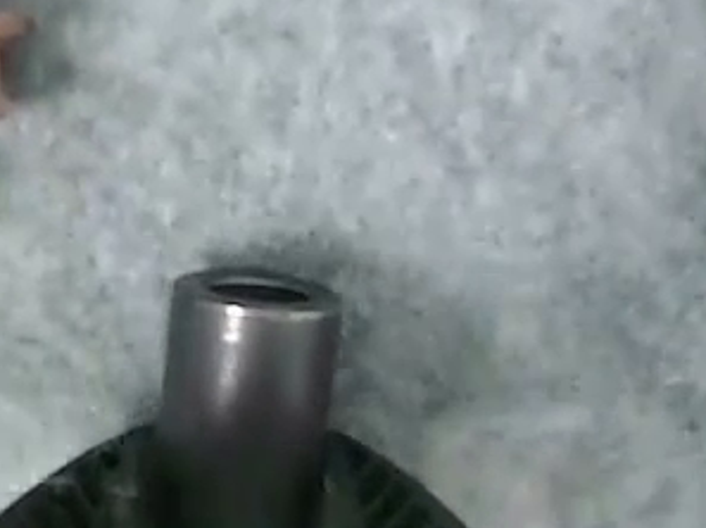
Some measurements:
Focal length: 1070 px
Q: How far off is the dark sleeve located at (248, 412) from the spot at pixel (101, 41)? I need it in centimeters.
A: 4.1
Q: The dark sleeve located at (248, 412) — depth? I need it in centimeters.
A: 10.4
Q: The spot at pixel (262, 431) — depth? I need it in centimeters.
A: 10.5
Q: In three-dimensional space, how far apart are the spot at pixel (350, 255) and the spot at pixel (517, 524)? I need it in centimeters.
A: 3.9
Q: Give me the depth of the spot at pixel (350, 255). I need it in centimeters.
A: 11.9
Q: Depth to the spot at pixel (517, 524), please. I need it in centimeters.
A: 12.9
